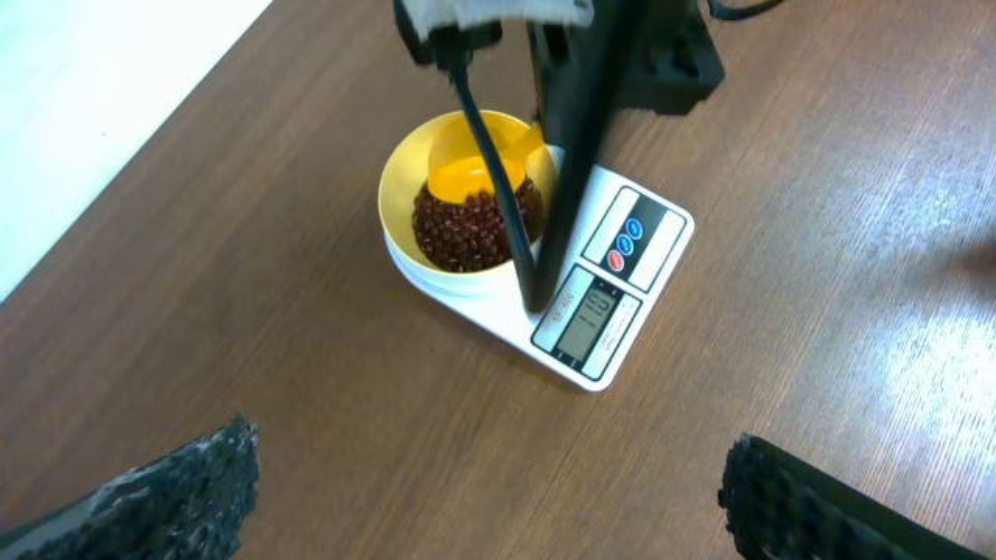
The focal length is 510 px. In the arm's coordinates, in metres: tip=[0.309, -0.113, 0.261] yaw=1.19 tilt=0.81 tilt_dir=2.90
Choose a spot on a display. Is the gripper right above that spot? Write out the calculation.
Display: pixel (579, 336)
Spot straight below the gripper: (556, 462)
Error right in the picture: about 0.019 m
Error up in the picture: about 0.083 m
Picture right, in the arm's axes = (cos(yaw), sin(yaw)) = (cos(1.19), sin(1.19)) = (0.372, 0.928)
Picture up, in the arm's axes = (-sin(yaw), cos(yaw)) = (-0.928, 0.372)
Move = error right * picture right + error up * picture up = 0.019 * (0.372, 0.928) + 0.083 * (-0.928, 0.372) = (-0.070, 0.049) m
Target = tip + move = (0.309, -0.113) + (-0.070, 0.049) = (0.239, -0.064) m
Distance to move = sqrt((-0.070)^2 + 0.049^2) = 0.085 m
Lined up (within 0.02 m)? 0.085 >= 0.02, so no
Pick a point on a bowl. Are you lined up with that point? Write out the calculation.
Bowl: pixel (406, 168)
Spot straight below the gripper: (556, 462)
Error right in the picture: about -0.097 m
Error up in the picture: about 0.196 m
Picture right, in the arm's axes = (cos(yaw), sin(yaw)) = (cos(1.19), sin(1.19)) = (0.372, 0.928)
Picture up, in the arm's axes = (-sin(yaw), cos(yaw)) = (-0.928, 0.372)
Move = error right * picture right + error up * picture up = -0.097 * (0.372, 0.928) + 0.196 * (-0.928, 0.372) = (-0.218, -0.017) m
Target = tip + move = (0.309, -0.113) + (-0.218, -0.017) = (0.091, -0.130) m
Distance to move = sqrt((-0.218)^2 + (-0.017)^2) = 0.219 m
Lined up (within 0.02 m)? 0.219 >= 0.02, so no
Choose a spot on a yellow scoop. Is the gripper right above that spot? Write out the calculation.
Yellow scoop: pixel (458, 170)
Spot straight below the gripper: (556, 462)
Error right in the picture: about -0.057 m
Error up in the picture: about 0.185 m
Picture right, in the arm's axes = (cos(yaw), sin(yaw)) = (cos(1.19), sin(1.19)) = (0.372, 0.928)
Picture up, in the arm's axes = (-sin(yaw), cos(yaw)) = (-0.928, 0.372)
Move = error right * picture right + error up * picture up = -0.057 * (0.372, 0.928) + 0.185 * (-0.928, 0.372) = (-0.193, 0.016) m
Target = tip + move = (0.309, -0.113) + (-0.193, 0.016) = (0.116, -0.097) m
Distance to move = sqrt((-0.193)^2 + 0.016^2) = 0.194 m
Lined up (within 0.02 m)? 0.194 >= 0.02, so no
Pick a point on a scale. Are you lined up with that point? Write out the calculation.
Scale: pixel (631, 235)
Spot straight below the gripper: (556, 462)
Error right in the picture: about 0.061 m
Error up in the picture: about 0.158 m
Picture right, in the arm's axes = (cos(yaw), sin(yaw)) = (cos(1.19), sin(1.19)) = (0.372, 0.928)
Picture up, in the arm's axes = (-sin(yaw), cos(yaw)) = (-0.928, 0.372)
Move = error right * picture right + error up * picture up = 0.061 * (0.372, 0.928) + 0.158 * (-0.928, 0.372) = (-0.124, 0.115) m
Target = tip + move = (0.309, -0.113) + (-0.124, 0.115) = (0.185, 0.002) m
Distance to move = sqrt((-0.124)^2 + 0.115^2) = 0.169 m
Lined up (within 0.02 m)? 0.169 >= 0.02, so no
